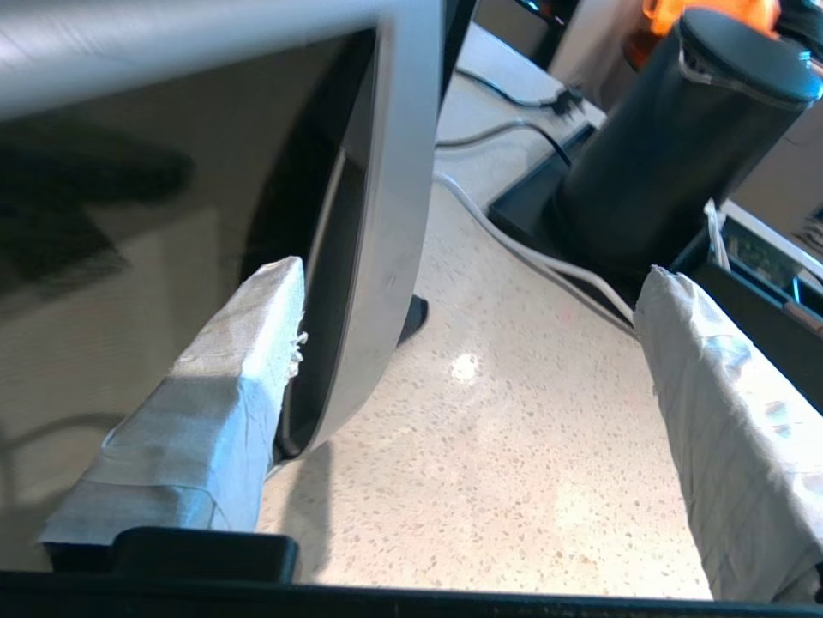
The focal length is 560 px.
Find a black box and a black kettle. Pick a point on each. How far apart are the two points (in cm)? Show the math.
Black box: pixel (802, 342), depth ≈ 41.5 cm
Black kettle: pixel (666, 145), depth ≈ 41.8 cm
Gap in the image plane ≈ 18.3 cm
Depth gap = 41.8 − 41.5 = 0.3 cm
Straight-line distance = √(gap in the image plane² + depth gap²) = √(18.3² + 0.3²) = 18.3 cm
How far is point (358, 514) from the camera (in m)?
0.332
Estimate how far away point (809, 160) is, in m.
1.656
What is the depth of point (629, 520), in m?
0.376
